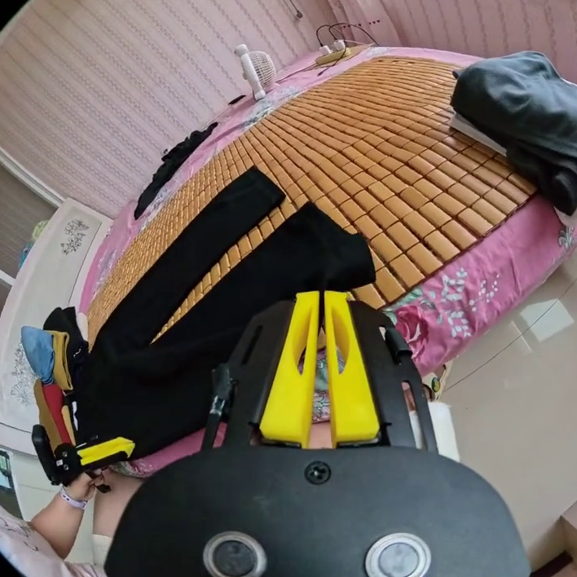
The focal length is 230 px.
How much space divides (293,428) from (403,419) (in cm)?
3.2

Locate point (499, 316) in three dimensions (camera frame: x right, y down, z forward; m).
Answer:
(0.224, 0.030, 0.176)

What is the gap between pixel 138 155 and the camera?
147.1cm

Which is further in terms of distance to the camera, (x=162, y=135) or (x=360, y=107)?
(x=162, y=135)

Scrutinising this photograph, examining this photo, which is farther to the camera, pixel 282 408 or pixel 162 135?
pixel 162 135

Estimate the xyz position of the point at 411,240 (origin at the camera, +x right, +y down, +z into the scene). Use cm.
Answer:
(13.1, -5.3, 22.1)

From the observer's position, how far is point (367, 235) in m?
0.255

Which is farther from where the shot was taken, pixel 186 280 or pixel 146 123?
pixel 146 123

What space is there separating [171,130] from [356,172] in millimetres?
1845

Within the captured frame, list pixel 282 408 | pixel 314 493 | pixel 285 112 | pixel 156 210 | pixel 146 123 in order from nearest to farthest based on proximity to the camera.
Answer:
pixel 314 493 → pixel 282 408 → pixel 285 112 → pixel 156 210 → pixel 146 123

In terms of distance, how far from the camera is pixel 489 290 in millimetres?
173

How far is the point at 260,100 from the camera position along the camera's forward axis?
2.944ft

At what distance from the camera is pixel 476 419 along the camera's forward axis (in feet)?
1.392

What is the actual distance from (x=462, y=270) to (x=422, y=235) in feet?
0.189

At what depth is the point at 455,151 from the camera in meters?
0.229

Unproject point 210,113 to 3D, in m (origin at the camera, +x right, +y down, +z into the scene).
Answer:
(-0.641, -1.329, 1.425)

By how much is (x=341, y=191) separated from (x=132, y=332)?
0.553 m

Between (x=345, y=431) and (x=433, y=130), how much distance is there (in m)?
0.416

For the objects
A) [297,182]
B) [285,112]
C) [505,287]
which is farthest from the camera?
[285,112]

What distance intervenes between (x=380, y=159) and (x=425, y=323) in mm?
257

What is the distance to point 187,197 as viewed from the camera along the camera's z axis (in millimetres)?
696

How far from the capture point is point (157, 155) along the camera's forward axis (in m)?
1.529

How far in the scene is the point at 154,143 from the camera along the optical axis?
4.747 ft
